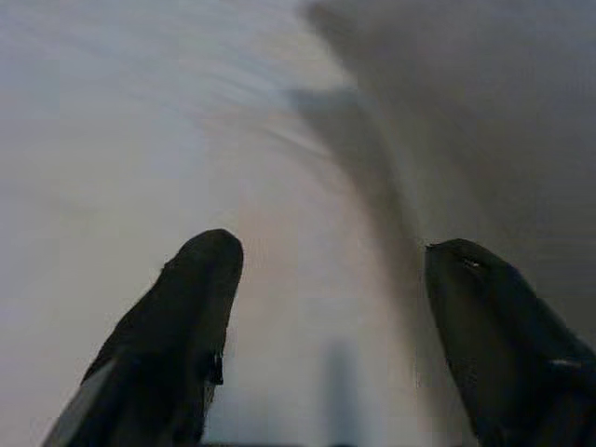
What's the distance between point (92, 81) and point (173, 322)? [centimeters] Number only.
Answer:
29.8
How far away from the viewer does point (173, 322) sit? [centimeters] Number only.
Answer:
6.4
How far from the camera would you say point (298, 176) is? [centimeters] Number only.
Answer:
26.5
Of the two, point (384, 354) and point (92, 81), which one is farther back?
Answer:
point (92, 81)
Camera-to-point (225, 140) range? [centimeters] Number only.
Answer:
27.6
